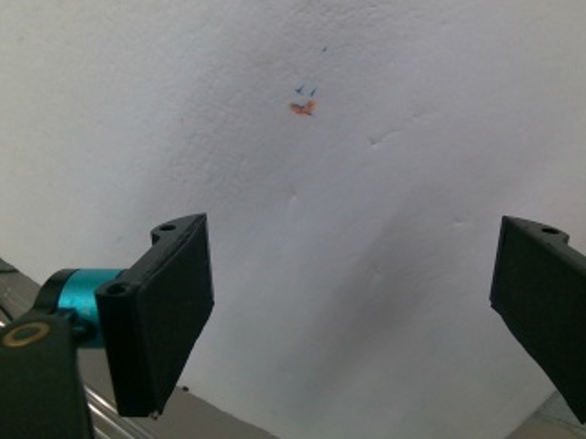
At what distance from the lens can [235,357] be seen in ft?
0.563

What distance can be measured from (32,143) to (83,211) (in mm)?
32

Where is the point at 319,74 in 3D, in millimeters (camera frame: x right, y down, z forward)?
(10, -52, 142)

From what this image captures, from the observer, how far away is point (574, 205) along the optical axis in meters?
0.136

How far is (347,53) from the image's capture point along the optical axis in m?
0.140

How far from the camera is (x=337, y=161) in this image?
0.486 feet

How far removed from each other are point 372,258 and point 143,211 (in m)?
0.091

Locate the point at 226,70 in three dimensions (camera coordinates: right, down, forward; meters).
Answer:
(-0.024, -0.054, 0.144)

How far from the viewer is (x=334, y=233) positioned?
0.504ft

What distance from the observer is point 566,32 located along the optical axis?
0.126 metres

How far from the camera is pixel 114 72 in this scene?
149 millimetres

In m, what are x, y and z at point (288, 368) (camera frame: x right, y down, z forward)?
(-0.002, 0.063, 0.169)

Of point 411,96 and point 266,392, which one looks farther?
point 266,392

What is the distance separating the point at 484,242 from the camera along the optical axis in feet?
0.472

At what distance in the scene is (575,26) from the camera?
125 mm

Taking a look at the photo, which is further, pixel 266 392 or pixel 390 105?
pixel 266 392

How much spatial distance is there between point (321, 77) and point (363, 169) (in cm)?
3.6

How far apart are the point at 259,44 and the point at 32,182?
10.5cm

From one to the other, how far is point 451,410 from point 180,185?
14.1 cm

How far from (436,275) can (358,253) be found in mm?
31
